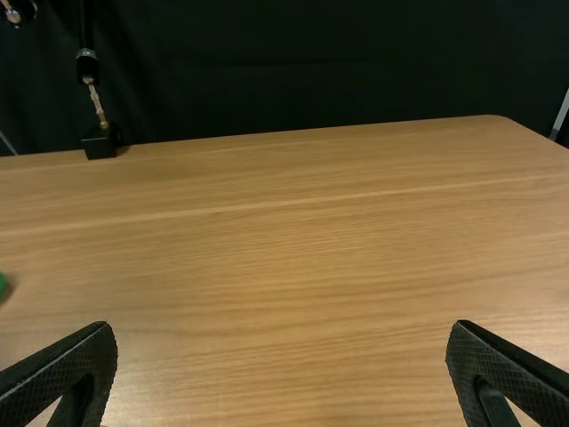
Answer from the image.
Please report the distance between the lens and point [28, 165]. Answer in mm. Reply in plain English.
Point [28, 165] lies at roughly 555 millimeters from the camera.
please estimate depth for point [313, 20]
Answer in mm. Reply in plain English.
Judging by eye, point [313, 20] is 614 millimeters from the camera.
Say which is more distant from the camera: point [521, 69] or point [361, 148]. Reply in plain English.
Seen from the camera, of point [521, 69] and point [361, 148] the further one is point [521, 69].
